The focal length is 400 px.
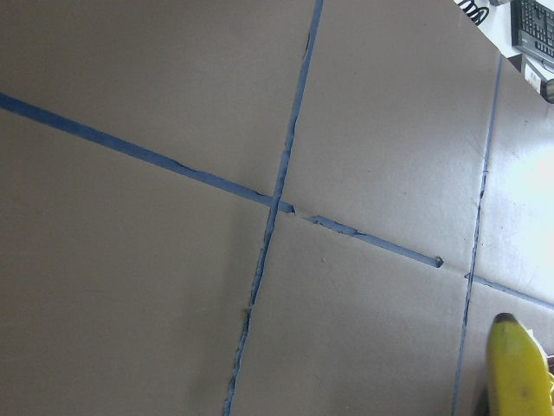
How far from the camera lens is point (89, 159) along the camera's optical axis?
30.7 cm

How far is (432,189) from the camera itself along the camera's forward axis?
1.874 ft

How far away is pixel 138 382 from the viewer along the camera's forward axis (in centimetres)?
32.4

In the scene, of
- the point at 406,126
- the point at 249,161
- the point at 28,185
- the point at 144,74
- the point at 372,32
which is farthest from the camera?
the point at 406,126

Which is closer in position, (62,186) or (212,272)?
(62,186)

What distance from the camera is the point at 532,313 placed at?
0.757 metres

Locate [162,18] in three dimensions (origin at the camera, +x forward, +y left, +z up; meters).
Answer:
(0.343, 0.098, 0.163)

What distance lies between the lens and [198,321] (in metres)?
0.357

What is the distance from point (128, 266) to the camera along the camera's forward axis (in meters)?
0.322

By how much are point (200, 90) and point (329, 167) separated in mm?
169

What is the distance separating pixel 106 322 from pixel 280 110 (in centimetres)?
25.5

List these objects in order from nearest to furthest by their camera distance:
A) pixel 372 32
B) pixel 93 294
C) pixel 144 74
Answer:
pixel 93 294
pixel 144 74
pixel 372 32

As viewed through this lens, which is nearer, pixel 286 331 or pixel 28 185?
pixel 28 185

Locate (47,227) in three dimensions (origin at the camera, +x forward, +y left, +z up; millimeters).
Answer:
(289, 165, -12)

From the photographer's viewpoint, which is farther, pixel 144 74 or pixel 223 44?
pixel 223 44

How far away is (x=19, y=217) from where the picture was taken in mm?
279

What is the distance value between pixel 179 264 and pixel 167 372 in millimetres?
90

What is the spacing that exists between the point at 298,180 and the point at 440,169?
0.874 feet

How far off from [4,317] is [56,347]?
0.041 metres

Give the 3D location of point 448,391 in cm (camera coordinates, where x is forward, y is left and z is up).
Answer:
(58.5, -24.9, -26.3)

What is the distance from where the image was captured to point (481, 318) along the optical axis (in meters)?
0.644

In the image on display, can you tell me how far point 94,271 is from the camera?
0.307m

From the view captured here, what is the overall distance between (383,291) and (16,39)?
0.448 metres
